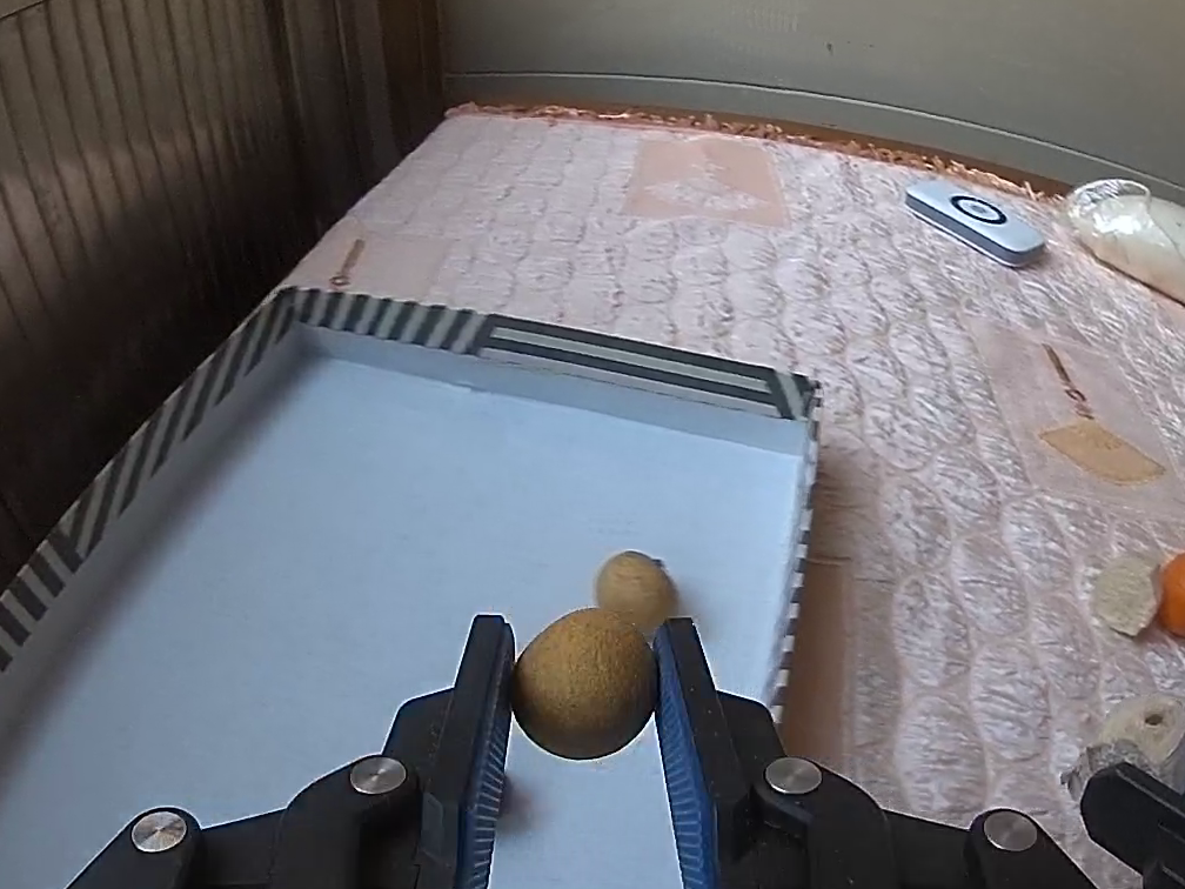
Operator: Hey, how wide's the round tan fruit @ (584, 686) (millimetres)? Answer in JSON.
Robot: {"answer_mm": 24}
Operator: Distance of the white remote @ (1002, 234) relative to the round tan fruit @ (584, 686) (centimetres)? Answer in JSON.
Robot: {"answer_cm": 43.3}
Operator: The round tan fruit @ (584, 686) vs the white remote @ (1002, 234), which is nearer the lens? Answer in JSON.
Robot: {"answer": "round tan fruit"}
